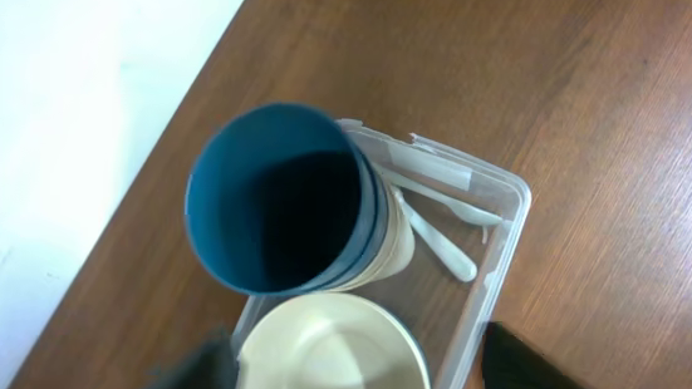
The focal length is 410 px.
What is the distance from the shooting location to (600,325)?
363 millimetres

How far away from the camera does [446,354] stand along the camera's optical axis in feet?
1.295

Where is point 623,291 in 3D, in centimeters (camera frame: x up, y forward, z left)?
(-9.0, 36.3, -25.7)

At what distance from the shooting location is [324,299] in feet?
1.141

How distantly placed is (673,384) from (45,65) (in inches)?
25.24

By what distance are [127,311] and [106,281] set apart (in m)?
0.052

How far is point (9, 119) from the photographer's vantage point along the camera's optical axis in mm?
390

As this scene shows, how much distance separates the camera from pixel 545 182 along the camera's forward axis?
15.86 inches

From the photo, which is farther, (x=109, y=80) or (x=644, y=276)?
(x=109, y=80)

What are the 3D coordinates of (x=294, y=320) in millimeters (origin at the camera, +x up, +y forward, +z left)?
(-115, 373, 47)

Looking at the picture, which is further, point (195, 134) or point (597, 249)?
point (195, 134)

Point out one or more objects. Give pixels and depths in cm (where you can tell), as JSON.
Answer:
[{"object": "clear container", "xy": [510, 230]}, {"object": "white wall", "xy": [47, 123], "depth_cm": 42.1}, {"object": "cream bowl", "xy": [332, 365], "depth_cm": 39.4}]

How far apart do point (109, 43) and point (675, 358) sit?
0.624 meters

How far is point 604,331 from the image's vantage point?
1.184ft

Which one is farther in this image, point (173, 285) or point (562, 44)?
point (173, 285)

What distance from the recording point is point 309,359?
400 mm

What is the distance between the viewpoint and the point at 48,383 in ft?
1.693

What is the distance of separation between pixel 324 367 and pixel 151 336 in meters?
0.231
